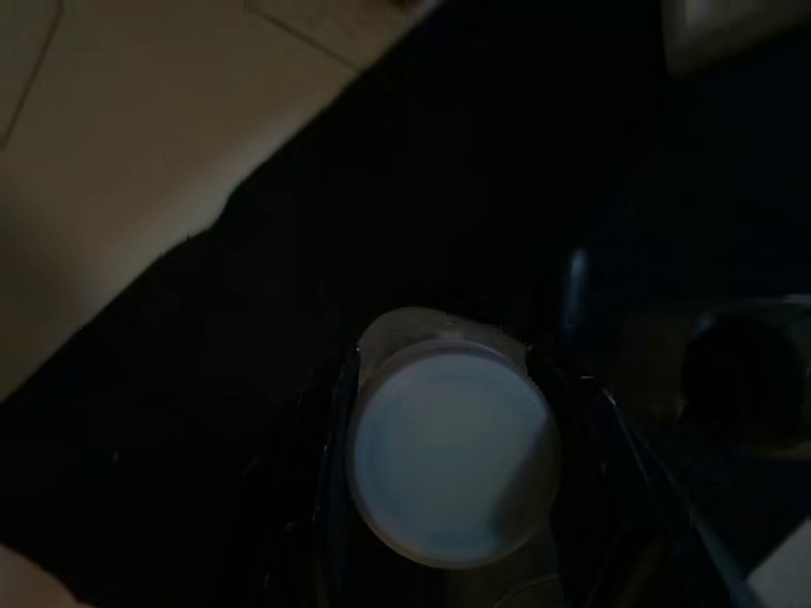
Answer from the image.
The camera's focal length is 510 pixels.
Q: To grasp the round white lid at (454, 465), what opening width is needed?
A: Something like 3.5 centimeters.
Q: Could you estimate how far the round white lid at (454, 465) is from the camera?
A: 8.6 centimeters.
